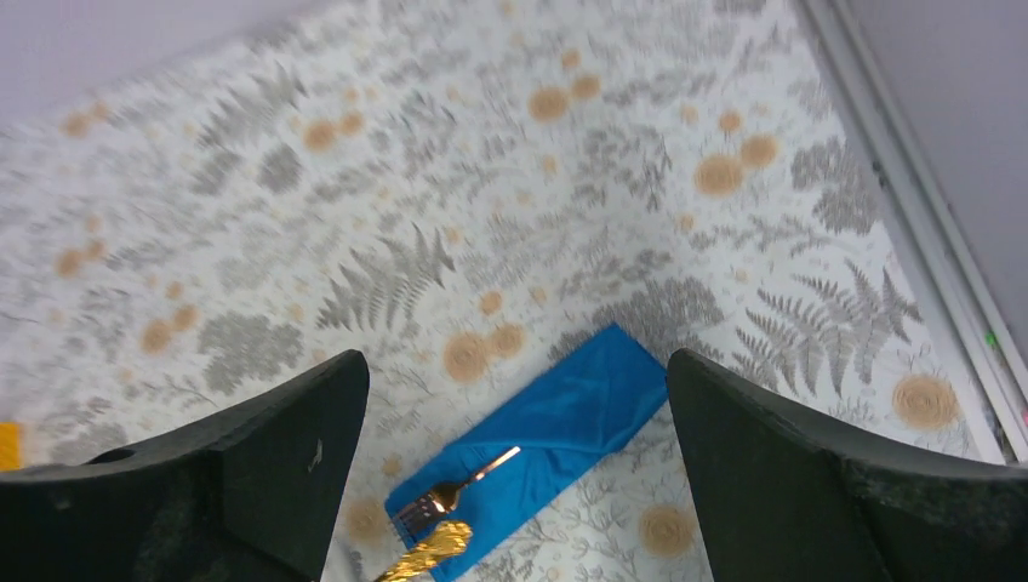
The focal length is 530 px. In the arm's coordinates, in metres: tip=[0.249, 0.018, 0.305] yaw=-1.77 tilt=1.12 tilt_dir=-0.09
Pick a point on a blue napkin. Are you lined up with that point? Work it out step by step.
Blue napkin: pixel (572, 418)
Going straight down, the gripper lands at: (604, 400)
Gap right in the picture ≈ -0.026 m
Gap up in the picture ≈ -0.014 m
Picture right, in the arm's axes = (cos(yaw), sin(yaw)) = (cos(-1.77), sin(-1.77)) = (-0.198, -0.980)
Picture up, in the arm's axes = (-sin(yaw), cos(yaw)) = (0.980, -0.198)
Move = gap right × picture right + gap up × picture up = -0.026 × (-0.198, -0.980) + (-0.014) × (0.980, -0.198) = (-0.009, 0.028) m
New position = tip + move = (0.249, 0.018) + (-0.009, 0.028) = (0.240, 0.046) m
Distance to move = √((-0.009)² + 0.028²) = 0.029 m
Lined up (within 0.02 m)? 0.029 ≥ 0.02, so no
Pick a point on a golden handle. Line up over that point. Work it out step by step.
Golden handle: pixel (444, 545)
Going straight down, the gripper lands at: (604, 400)
Gap right in the picture ≈ -0.119 m
Gap up in the picture ≈ -0.106 m
Picture right, in the arm's axes = (cos(yaw), sin(yaw)) = (cos(-1.77), sin(-1.77)) = (-0.198, -0.980)
Picture up, in the arm's axes = (-sin(yaw), cos(yaw)) = (0.980, -0.198)
Move = gap right × picture right + gap up × picture up = -0.119 × (-0.198, -0.980) + (-0.106) × (0.980, -0.198) = (-0.080, 0.138) m
New position = tip + move = (0.249, 0.018) + (-0.080, 0.138) = (0.169, 0.156) m
Distance to move = √((-0.080)² + 0.138²) = 0.160 m
Lined up to begin with (within 0.02 m)? 0.160 ≥ 0.02, so no
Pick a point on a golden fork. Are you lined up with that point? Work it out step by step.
Golden fork: pixel (426, 509)
Going straight down, the gripper lands at: (604, 400)
Gap right in the picture ≈ -0.151 m
Gap up in the picture ≈ -0.088 m
Picture right, in the arm's axes = (cos(yaw), sin(yaw)) = (cos(-1.77), sin(-1.77)) = (-0.198, -0.980)
Picture up, in the arm's axes = (-sin(yaw), cos(yaw)) = (0.980, -0.198)
Move = gap right × picture right + gap up × picture up = -0.151 × (-0.198, -0.980) + (-0.088) × (0.980, -0.198) = (-0.056, 0.165) m
New position = tip + move = (0.249, 0.018) + (-0.056, 0.165) = (0.193, 0.183) m
Distance to move = √((-0.056)² + 0.165²) = 0.174 m
Lined up (within 0.02 m)? 0.174 ≥ 0.02, so no
